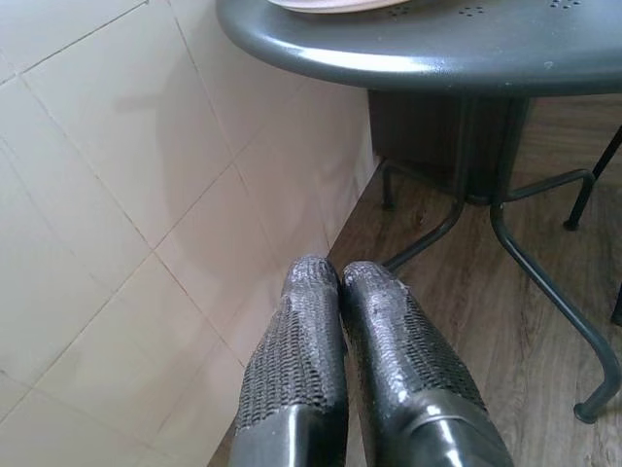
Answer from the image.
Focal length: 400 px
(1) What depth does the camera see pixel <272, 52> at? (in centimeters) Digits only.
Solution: 31.3
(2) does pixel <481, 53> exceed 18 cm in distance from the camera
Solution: Yes.
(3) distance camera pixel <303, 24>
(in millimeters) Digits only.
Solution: 295
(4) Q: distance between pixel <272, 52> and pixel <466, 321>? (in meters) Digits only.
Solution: 0.680
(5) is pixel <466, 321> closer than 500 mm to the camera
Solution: No.
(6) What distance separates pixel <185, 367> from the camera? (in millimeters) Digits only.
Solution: 611
